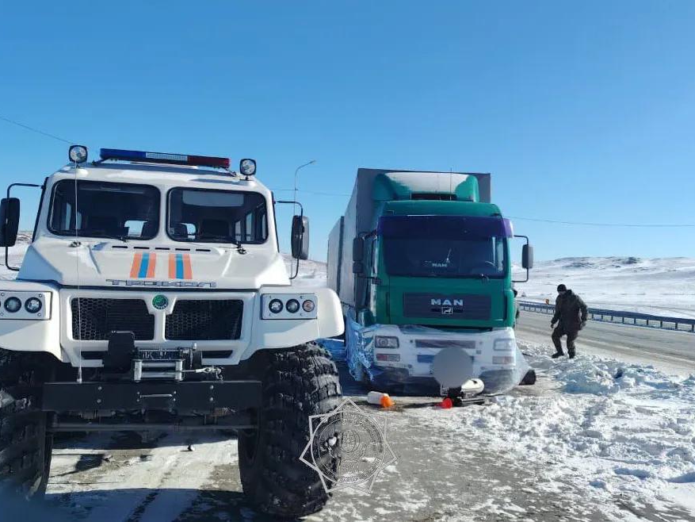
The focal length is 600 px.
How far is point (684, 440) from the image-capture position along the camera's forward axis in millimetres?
6367

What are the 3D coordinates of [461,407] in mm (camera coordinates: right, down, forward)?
(1686, 2158, 8837)

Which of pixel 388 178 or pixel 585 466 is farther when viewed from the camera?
pixel 388 178

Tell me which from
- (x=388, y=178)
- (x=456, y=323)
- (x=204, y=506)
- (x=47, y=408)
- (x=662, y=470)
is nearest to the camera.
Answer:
(x=47, y=408)

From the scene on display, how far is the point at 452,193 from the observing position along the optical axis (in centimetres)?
1067

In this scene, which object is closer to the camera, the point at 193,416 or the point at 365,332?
the point at 193,416

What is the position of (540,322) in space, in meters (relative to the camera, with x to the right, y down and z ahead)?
(10.47, 3.32, 32.38)

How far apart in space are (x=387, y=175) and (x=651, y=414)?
5746mm

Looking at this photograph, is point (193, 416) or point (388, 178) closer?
point (193, 416)

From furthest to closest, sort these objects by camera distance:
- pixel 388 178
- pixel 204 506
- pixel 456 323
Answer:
pixel 388 178, pixel 456 323, pixel 204 506

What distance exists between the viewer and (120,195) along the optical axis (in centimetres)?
559

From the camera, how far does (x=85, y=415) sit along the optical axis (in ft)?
13.6

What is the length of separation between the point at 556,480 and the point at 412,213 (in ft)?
16.9

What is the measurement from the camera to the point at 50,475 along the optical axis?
5300 mm

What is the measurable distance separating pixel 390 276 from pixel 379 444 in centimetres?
345

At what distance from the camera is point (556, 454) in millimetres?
6356

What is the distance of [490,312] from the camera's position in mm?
9083

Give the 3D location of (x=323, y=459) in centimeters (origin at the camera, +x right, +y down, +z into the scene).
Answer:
(-17, 140, 424)

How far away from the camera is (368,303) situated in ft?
31.8

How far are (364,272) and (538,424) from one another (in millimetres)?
3917

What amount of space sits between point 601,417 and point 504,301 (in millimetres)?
2169

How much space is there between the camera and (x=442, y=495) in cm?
511

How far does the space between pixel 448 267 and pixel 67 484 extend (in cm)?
611
